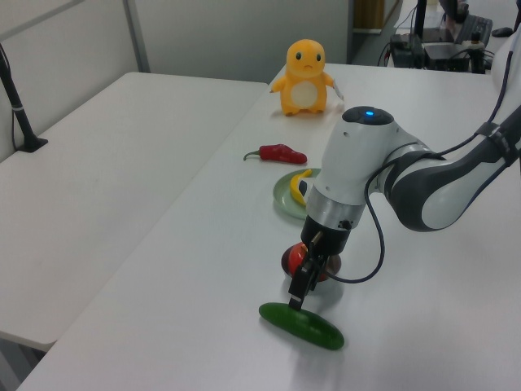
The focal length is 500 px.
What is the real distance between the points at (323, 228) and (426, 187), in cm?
19.4
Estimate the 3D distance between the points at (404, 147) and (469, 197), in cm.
11.8
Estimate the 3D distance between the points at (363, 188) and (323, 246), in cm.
11.5
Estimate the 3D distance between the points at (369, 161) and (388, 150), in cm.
4.4
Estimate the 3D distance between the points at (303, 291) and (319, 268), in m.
0.050
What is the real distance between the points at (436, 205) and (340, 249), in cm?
18.7
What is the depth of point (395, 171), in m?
0.704
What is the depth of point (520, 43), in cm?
68.3
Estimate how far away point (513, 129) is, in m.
0.647
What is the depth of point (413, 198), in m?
0.660
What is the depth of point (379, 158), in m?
0.704
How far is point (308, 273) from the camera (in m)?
0.771
